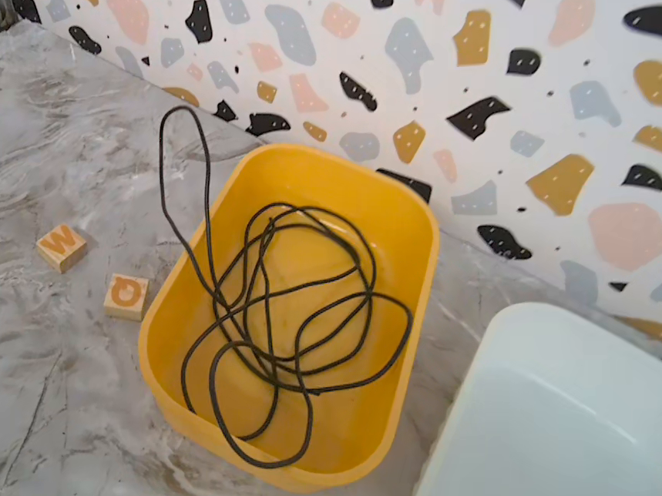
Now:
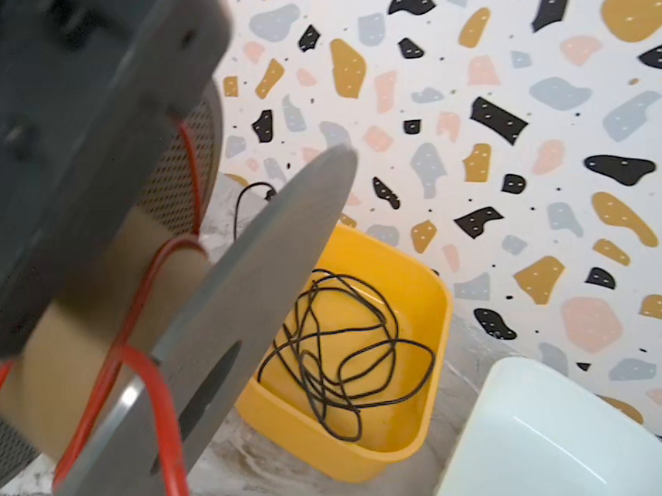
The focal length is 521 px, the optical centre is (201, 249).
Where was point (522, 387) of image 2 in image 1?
[536, 334]
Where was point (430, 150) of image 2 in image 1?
[408, 28]
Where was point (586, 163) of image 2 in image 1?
[628, 21]
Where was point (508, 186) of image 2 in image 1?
[516, 66]
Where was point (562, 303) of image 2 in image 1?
[591, 212]
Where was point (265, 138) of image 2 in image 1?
[204, 36]
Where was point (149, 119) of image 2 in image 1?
moved
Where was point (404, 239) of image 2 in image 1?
[385, 148]
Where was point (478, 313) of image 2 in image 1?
[482, 231]
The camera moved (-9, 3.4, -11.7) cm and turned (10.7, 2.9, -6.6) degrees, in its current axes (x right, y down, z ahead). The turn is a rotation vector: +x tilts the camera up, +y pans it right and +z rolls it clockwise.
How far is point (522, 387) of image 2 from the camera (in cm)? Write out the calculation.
Match in image 1: (536, 334)
Lens distortion: small, but non-square pixels can throw off triangulation
Depth ≈ 47.9 cm
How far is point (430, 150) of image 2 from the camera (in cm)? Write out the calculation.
Match in image 1: (408, 28)
Lens distortion: small, but non-square pixels can throw off triangulation
Depth ≈ 55.9 cm
